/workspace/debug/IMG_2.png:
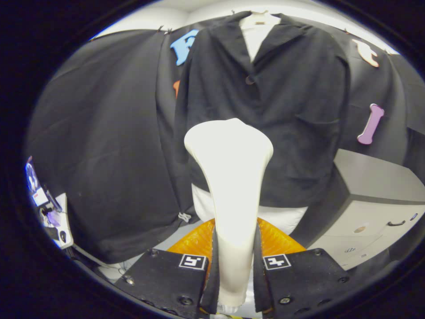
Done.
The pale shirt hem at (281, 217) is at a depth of 31.1 centimetres.
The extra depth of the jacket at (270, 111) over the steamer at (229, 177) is 12.5 centimetres.
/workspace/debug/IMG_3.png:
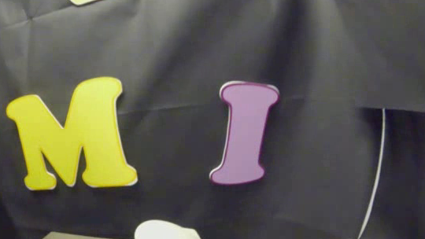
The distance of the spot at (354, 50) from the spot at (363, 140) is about 25.2 centimetres.
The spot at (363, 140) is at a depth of 57.8 centimetres.
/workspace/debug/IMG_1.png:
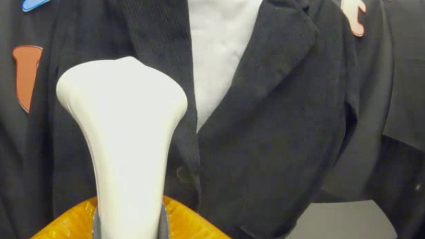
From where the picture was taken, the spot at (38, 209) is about 21.6 centimetres away.
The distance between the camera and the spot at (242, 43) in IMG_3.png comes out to 61.3 centimetres.
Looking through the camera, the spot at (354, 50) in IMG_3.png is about 54.4 centimetres away.
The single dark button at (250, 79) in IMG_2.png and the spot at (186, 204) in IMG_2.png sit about 133.2 centimetres from each other.
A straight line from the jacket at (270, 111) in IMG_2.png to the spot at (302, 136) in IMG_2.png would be 8.5 centimetres long.
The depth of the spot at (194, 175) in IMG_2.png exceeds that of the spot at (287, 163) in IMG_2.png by 11.1 centimetres.
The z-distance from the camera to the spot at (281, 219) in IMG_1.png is 26.2 centimetres.
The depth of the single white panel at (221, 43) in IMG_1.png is 20.5 centimetres.
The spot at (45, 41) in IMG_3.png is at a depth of 57.0 centimetres.
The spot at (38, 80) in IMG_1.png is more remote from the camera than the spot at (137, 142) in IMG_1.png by 8.6 centimetres.
